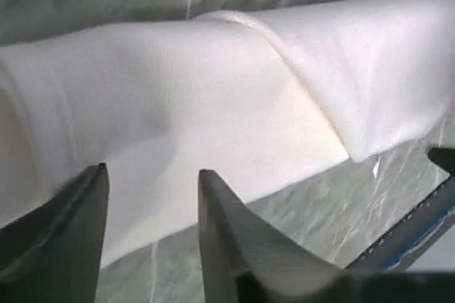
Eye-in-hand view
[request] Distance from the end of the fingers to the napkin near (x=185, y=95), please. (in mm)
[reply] 30
